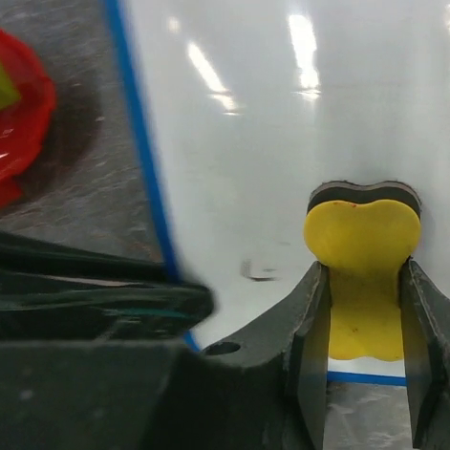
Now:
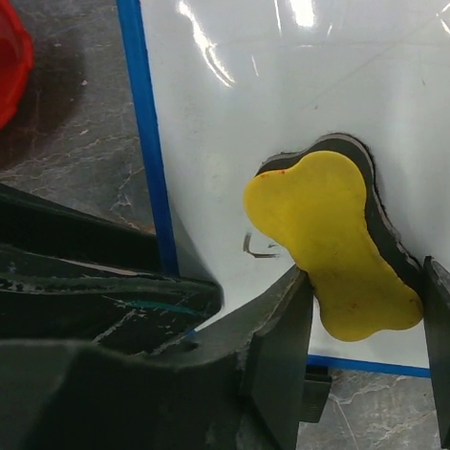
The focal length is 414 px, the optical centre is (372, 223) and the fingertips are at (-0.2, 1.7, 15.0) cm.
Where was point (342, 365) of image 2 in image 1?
[340, 378]
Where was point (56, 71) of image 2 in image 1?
[75, 109]
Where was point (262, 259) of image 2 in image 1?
[261, 282]
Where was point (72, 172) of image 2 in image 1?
[91, 201]
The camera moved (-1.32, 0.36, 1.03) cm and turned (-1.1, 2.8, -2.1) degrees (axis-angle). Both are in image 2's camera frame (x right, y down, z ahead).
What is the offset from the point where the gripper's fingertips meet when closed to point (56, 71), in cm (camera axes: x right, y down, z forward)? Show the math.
In image 1: (75, 109)
Lens distortion: small
Without the rotation = (75, 109) rotated by (1.1, -2.8, 2.1) degrees = (46, 84)
Parallax in y = 84 - 71 = 13 px
Pixels from centre = 84 - 223 = -139 px
Depth = (focal length * move down - pixels from centre * move ahead) / parallax = (414 * 0.36 - (-139) * 1.03) / 13 = (149.04 - (-143.17)) / 13 = 292.21 / 13 = 22.5 cm
Right of the camera ~ -17.4 cm
Down from the camera ~ -8.4 cm
Offset = (right, down, depth) - fingertips = (-17.4, -8.4, 22.5) - (-0.2, 1.7, 15.0) = (-17.2, -10.1, 7.5) cm
Between the fingers? no
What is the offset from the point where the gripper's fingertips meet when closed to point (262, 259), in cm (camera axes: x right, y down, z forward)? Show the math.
In image 1: (261, 282)
Lens distortion: small
Without the rotation = (261, 282) rotated by (1.1, -2.8, 2.1) degrees = (237, 270)
Parallax in x = 237 - 262 = -25 px
Pixels from centre = 237 - 372 = -135 px
Depth = (focal length * move right - pixels from centre * move ahead) / parallax = (414 * (-1.32) - (-135) * 1.03) / (-25) = (-546.48 - (-139.05)) / (-25) = -407.43 / (-25) = 16.3 cm
Right of the camera = (x - centre x) * depth / focal length = (262 - 372) * 16.3 / 414 = -4.3 cm
Down from the camera = (y - centre y) * depth / focal length = (259 - 223) * 16.3 / 414 = 1.4 cm
Offset = (right, down, depth) - fingertips = (-4.3, 1.4, 16.3) - (-0.2, 1.7, 15.0) = (-4.1, -0.3, 1.3) cm
Between the fingers? maybe
